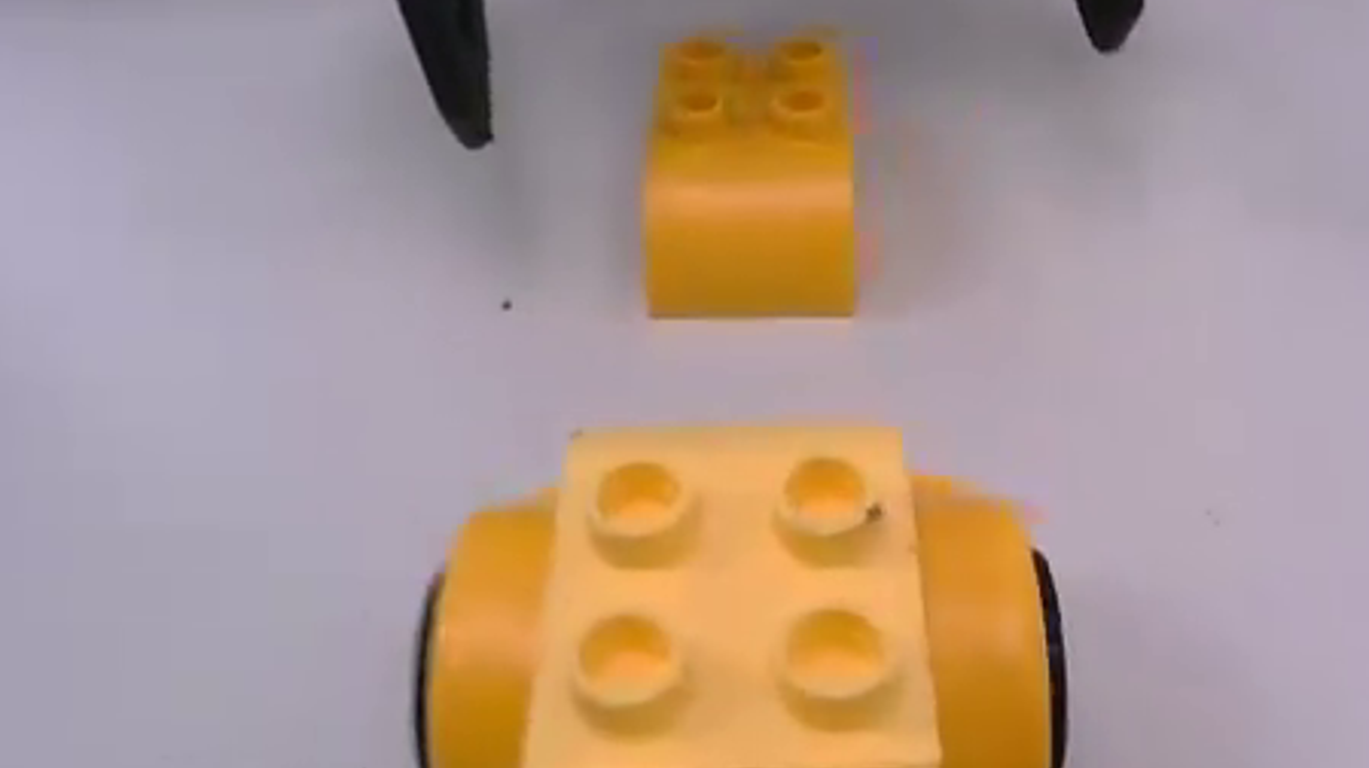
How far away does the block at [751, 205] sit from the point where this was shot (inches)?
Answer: The camera is 6.9 inches from the block at [751, 205].
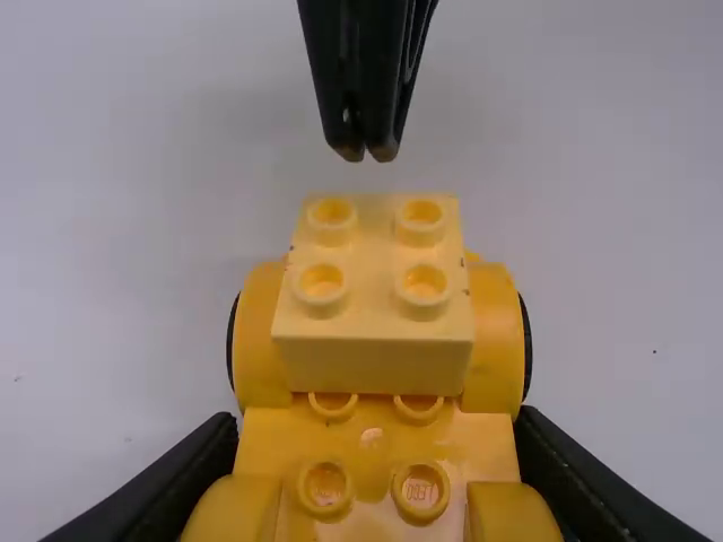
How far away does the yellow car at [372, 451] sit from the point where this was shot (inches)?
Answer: The camera is 3.0 inches from the yellow car at [372, 451].
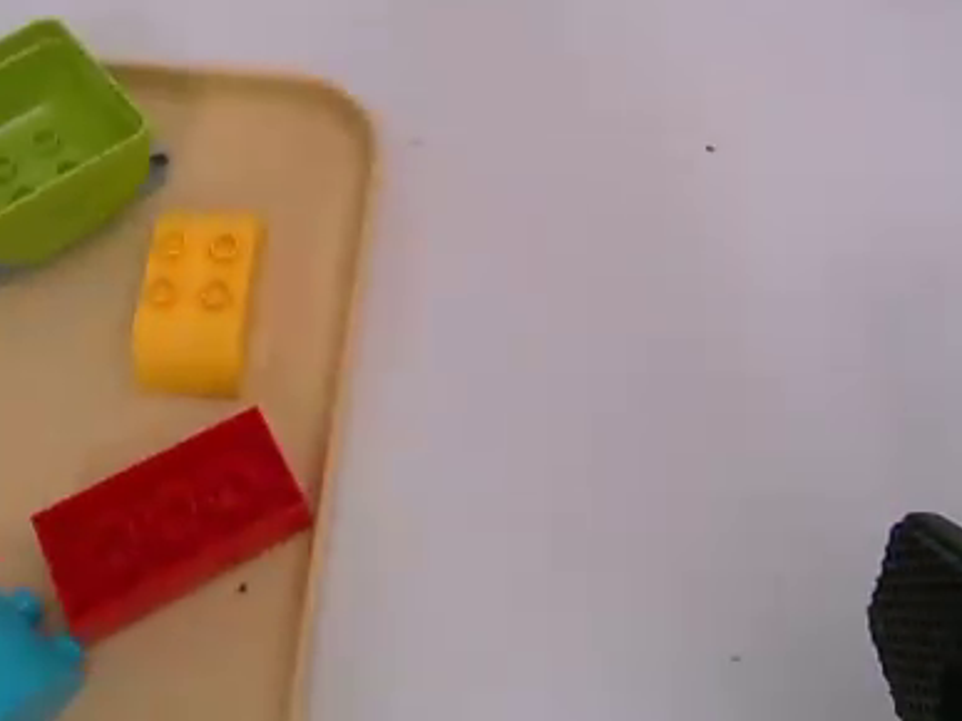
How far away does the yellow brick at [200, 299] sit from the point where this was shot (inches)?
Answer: The camera is 11.3 inches from the yellow brick at [200, 299].
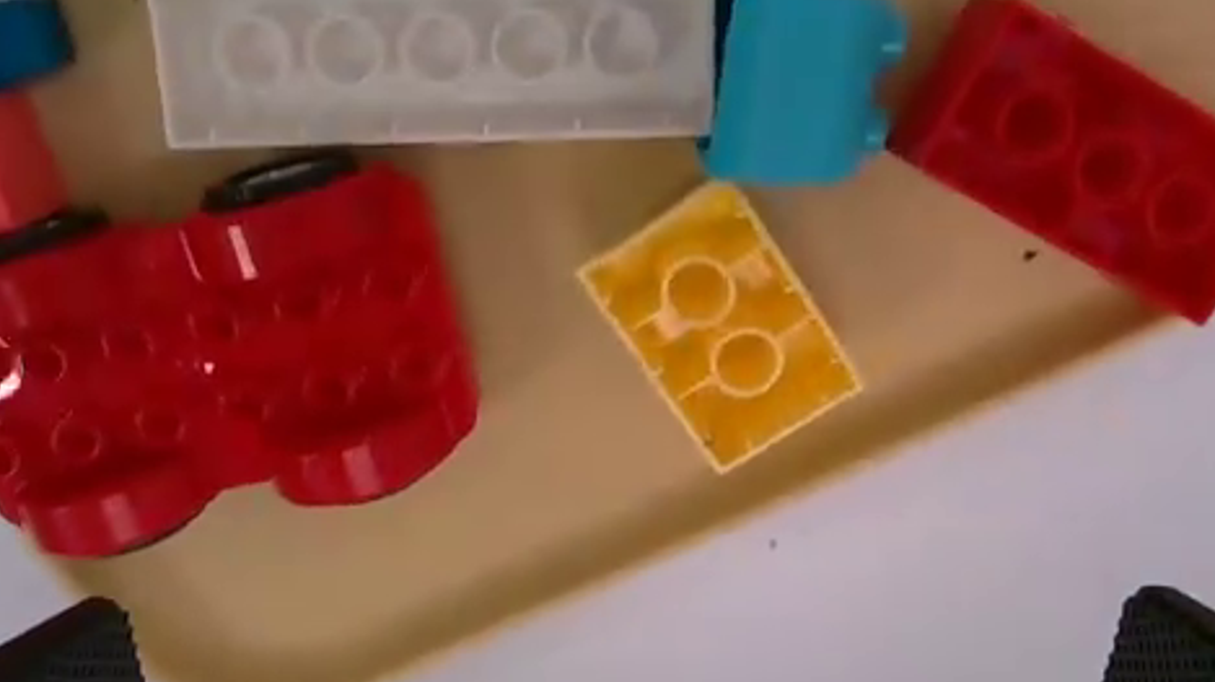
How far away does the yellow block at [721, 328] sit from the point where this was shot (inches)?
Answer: The camera is 7.3 inches from the yellow block at [721, 328].
